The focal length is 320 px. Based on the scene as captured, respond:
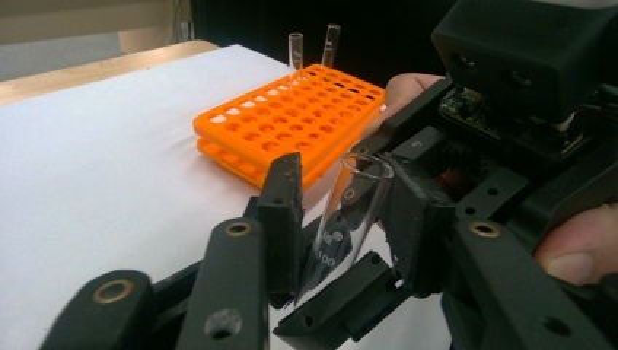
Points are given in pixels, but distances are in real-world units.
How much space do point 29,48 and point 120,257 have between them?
2435mm

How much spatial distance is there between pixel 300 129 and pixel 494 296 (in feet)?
0.938

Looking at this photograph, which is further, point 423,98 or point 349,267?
point 423,98

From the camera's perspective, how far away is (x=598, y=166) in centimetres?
9.0

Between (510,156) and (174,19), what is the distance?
6.375 ft

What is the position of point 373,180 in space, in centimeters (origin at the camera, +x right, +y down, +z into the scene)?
(1.8, 0.1, 8.8)

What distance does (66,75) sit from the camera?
1.515ft

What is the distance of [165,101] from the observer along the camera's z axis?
0.411 m

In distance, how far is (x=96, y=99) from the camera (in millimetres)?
389

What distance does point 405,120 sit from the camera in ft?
0.421

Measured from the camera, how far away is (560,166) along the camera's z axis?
9.7cm

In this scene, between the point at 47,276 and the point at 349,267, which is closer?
the point at 349,267

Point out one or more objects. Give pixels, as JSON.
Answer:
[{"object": "glass tube", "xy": [349, 210]}]

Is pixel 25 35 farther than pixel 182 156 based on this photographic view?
Yes

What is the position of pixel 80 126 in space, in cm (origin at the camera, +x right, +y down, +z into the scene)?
(-25.0, -5.4, 34.4)

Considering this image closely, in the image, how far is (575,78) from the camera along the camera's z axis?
0.080 m

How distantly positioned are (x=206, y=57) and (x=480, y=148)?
0.524 m

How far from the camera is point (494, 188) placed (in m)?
0.101
